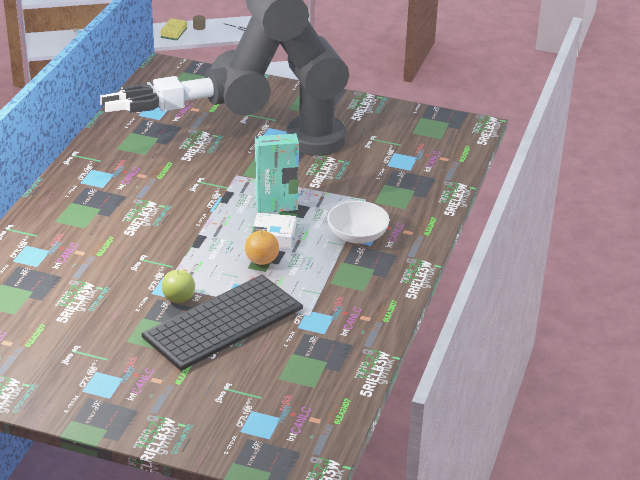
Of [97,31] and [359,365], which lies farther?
[97,31]

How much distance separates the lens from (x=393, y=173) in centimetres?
328.0

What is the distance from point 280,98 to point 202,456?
4.129 ft

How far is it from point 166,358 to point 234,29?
199.4 centimetres

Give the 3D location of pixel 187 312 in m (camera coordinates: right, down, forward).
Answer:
(-0.262, 0.143, 2.827)

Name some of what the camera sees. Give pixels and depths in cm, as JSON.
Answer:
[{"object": "keyboard", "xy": [221, 322], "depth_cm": 279.9}, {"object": "box", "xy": [276, 227], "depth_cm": 304.4}]

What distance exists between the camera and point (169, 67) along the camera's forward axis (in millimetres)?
3654

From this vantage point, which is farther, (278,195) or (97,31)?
(97,31)

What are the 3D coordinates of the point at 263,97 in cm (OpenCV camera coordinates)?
(-12.7, -32.1, 322.1)

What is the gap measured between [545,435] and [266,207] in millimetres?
987

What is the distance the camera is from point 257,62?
317.3cm

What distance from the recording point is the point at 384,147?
3369 mm

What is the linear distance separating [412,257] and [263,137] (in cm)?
40.9

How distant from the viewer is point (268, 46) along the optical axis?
3.15 m

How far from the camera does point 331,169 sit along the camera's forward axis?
3.29m

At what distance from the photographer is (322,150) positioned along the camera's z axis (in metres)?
3.32

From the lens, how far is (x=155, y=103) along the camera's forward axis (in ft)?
10.29

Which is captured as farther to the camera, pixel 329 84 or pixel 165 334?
pixel 329 84
